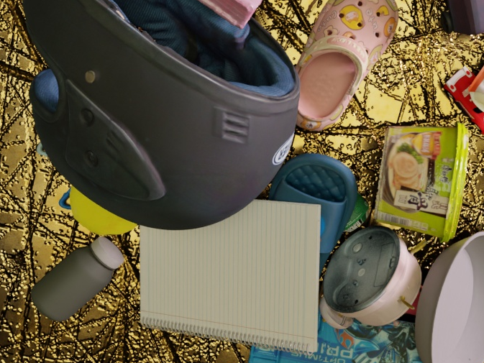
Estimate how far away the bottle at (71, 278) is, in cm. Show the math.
Edge pixels: (40, 312), (116, 246)
Real span ≈ 12.4 cm
Span in the image = √((116 - 40)² + (312 - 246)²) = 101 px
Focal length ≈ 660 px
Distance = focal length · real span / span in the image = 660 · 12.4 / 101 = 81.0 cm
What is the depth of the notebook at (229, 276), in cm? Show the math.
Edge pixels: (140, 276), (319, 276)
Real span ≈ 21.7 cm
Span in the image = 319 - 140 = 179 px
Distance = focal length · real span / span in the image = 660 · 21.7 / 179 = 80.0 cm
